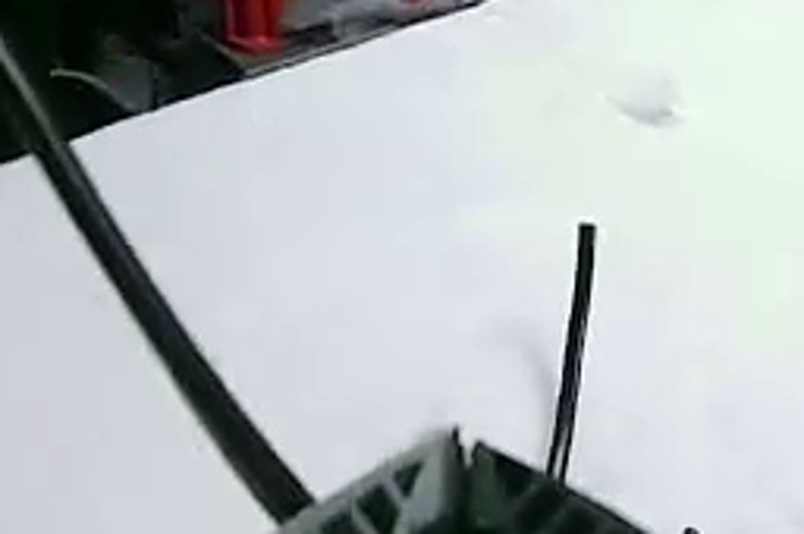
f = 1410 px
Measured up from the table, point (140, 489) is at 0 centimetres.
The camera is 27 centimetres above the table.
